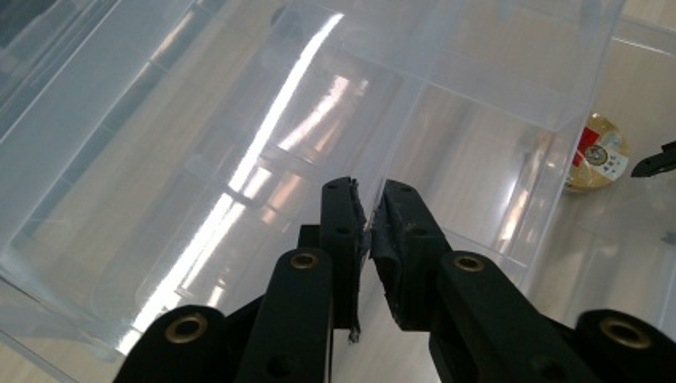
[INFO] point (644, 205) camera range: 29.0cm
[INFO] Euclidean distance point (172, 150) to point (410, 246): 28.1cm
[INFO] point (624, 300) to point (448, 130) straight line: 19.3cm
[INFO] range to point (410, 246): 7.8cm
[INFO] depth reading for point (643, 144): 30.6cm
